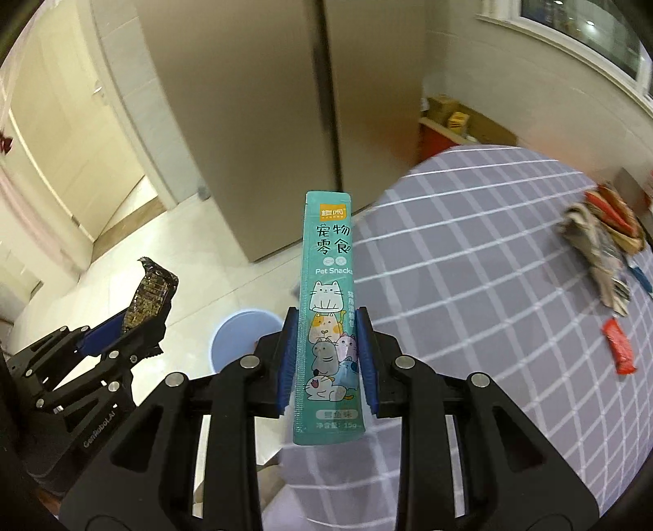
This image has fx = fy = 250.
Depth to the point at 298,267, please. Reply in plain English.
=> The camera sees the point at 298,267 at a depth of 1030 mm.
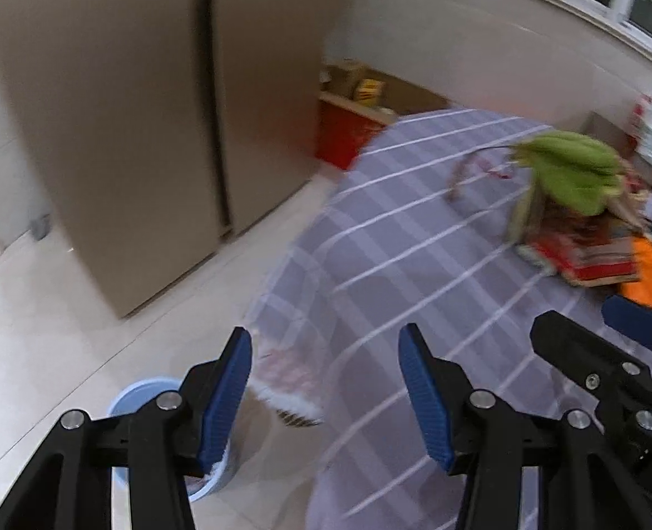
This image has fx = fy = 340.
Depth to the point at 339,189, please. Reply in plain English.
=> The camera sees the point at 339,189 at a depth of 256 mm.
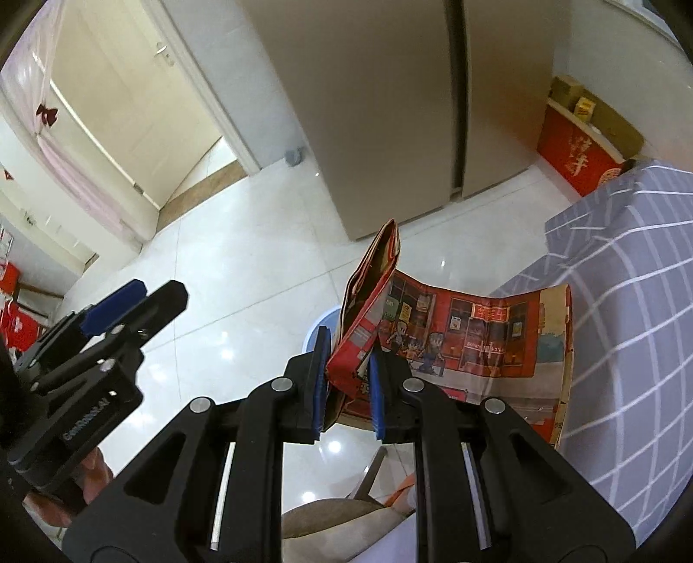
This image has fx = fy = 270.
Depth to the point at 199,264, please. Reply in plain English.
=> The camera sees the point at 199,264 at a depth of 1144 mm.
